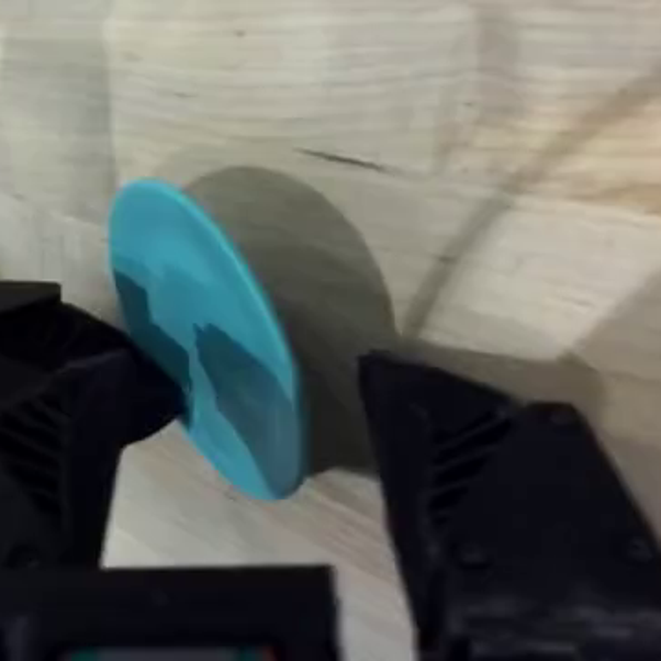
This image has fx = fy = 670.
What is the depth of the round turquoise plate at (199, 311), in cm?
22.0
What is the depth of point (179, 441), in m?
0.280
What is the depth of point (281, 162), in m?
0.225
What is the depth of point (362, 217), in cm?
21.1
